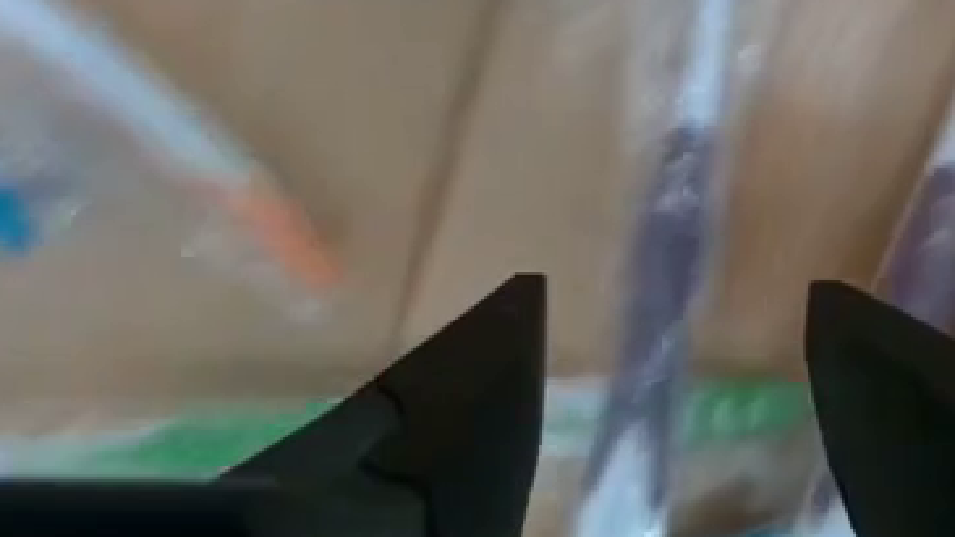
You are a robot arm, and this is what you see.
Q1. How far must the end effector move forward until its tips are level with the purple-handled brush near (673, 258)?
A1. Approx. 0.035 meters

